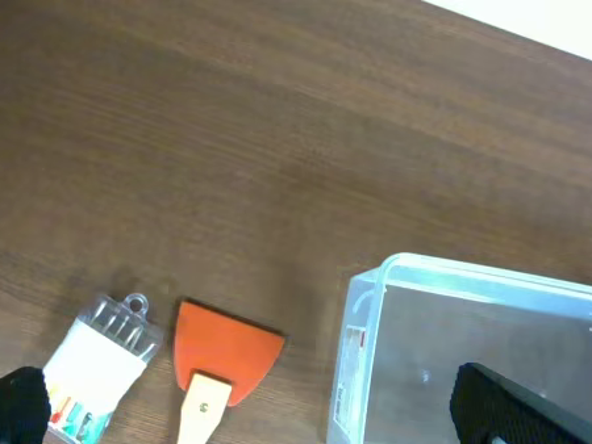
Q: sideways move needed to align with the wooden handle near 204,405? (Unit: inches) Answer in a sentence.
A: Relative to the jaws, the side-to-side position of the wooden handle near 204,405 is 1.6 in to the left.
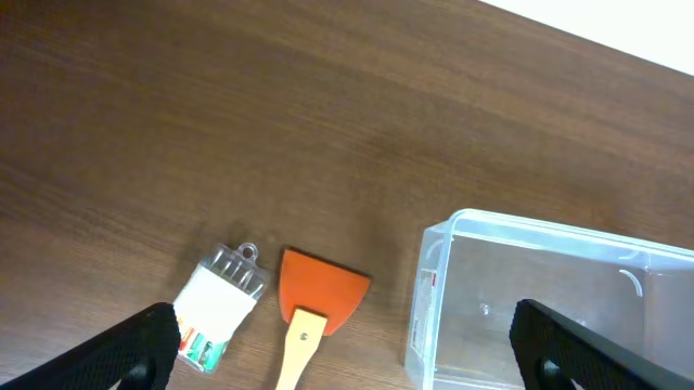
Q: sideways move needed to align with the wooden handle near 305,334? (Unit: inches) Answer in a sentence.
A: Relative to the jaws, the side-to-side position of the wooden handle near 305,334 is 1.7 in to the left.
